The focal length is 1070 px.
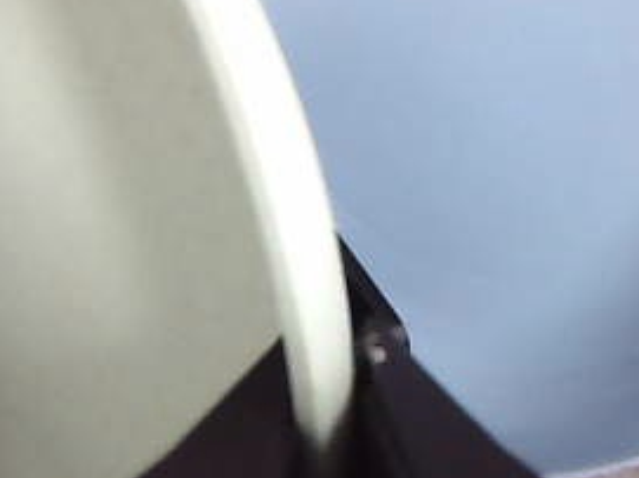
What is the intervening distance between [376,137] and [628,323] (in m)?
0.074

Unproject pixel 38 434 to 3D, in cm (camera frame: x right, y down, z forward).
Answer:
(-4.7, 3.2, 18.3)

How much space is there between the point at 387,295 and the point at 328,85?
5.4 centimetres

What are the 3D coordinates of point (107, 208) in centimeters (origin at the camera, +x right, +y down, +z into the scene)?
(-3.2, -0.5, 16.1)

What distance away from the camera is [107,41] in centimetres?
14.8

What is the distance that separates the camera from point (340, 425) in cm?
10.9

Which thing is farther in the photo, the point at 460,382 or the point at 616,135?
the point at 460,382

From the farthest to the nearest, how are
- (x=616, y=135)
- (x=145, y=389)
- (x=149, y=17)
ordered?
(x=616, y=135)
(x=145, y=389)
(x=149, y=17)

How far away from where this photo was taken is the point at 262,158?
0.098 meters

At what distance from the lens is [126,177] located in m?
0.156

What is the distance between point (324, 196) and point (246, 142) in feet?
0.041

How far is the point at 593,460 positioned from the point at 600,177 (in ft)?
0.198

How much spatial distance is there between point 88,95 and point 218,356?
0.043 meters

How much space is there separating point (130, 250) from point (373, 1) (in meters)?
0.123

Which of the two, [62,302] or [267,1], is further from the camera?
[267,1]

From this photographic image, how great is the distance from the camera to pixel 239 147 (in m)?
0.099

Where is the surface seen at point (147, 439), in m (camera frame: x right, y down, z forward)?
(-0.026, 0.030, 0.165)

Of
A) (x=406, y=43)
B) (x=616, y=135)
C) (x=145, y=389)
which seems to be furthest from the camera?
(x=406, y=43)

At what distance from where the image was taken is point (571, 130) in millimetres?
238

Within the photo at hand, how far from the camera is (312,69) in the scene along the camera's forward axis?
26.7cm

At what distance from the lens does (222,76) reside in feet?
0.321

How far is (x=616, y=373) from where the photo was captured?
23.1 centimetres
